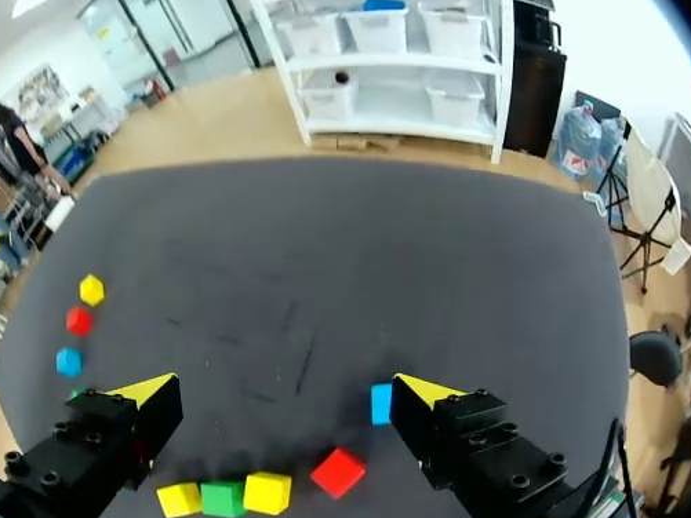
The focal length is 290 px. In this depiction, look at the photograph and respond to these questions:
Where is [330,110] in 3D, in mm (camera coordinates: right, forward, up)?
(-55, 1428, 798)

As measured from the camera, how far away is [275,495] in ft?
0.541

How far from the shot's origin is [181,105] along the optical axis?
261.5 cm

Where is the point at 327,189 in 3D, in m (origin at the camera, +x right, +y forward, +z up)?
(-0.022, 0.383, 0.093)

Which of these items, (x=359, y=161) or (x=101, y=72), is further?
(x=101, y=72)

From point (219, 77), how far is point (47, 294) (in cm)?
358.7

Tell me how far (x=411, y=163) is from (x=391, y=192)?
2.65 inches

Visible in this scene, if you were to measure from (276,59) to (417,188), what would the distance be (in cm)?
129.9

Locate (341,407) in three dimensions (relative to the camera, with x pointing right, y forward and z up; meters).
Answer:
(0.000, 0.230, -0.128)

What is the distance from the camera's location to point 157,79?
2801 mm

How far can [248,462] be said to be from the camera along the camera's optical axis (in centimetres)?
20.5

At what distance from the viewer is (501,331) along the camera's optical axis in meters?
0.247

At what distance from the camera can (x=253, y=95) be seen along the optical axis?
2286 millimetres

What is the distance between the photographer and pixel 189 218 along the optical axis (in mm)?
401

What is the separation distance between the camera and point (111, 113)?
272.9cm

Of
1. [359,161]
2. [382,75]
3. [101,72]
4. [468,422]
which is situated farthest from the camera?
[101,72]

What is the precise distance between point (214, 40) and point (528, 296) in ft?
12.632

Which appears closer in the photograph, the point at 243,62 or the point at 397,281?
the point at 397,281

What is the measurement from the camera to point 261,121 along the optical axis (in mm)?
1944

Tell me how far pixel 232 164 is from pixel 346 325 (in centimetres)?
35.3

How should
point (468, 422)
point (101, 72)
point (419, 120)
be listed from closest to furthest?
1. point (468, 422)
2. point (419, 120)
3. point (101, 72)

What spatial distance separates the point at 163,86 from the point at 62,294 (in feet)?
13.247

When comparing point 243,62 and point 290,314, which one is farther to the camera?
point 243,62
